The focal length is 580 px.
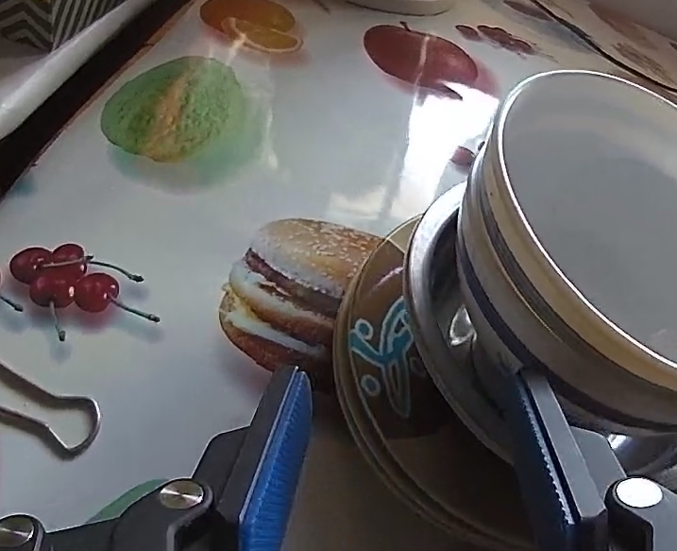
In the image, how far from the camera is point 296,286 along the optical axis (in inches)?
9.38

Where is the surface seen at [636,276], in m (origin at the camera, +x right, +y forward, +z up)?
(0.096, 0.170, -0.001)

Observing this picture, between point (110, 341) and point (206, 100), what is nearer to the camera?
point (110, 341)

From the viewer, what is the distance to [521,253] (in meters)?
0.123

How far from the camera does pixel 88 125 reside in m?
0.268

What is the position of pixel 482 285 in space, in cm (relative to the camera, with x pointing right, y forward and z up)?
(3.5, 13.9, -0.3)

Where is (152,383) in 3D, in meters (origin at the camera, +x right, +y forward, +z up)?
(-0.067, 0.198, -0.039)

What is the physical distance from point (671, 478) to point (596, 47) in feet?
1.528

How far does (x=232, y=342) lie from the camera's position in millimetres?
216

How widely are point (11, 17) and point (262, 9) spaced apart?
0.569 feet

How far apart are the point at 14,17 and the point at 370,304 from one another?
282mm

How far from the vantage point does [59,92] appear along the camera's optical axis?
31.5cm

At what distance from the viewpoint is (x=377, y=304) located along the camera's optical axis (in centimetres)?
19.7

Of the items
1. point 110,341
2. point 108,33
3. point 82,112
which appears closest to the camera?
point 110,341

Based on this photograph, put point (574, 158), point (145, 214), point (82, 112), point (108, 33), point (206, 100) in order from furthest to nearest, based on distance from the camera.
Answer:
point (108, 33)
point (206, 100)
point (82, 112)
point (145, 214)
point (574, 158)

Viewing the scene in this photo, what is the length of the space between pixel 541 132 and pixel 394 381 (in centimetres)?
9.0

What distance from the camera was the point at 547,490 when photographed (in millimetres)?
81

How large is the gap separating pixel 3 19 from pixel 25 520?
1.089 feet

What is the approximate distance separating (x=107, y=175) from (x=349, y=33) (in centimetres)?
21.0

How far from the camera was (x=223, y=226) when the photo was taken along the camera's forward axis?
0.249 meters

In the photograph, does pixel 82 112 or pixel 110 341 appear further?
pixel 82 112

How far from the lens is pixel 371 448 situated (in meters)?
0.176

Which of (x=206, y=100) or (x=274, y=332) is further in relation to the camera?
(x=206, y=100)
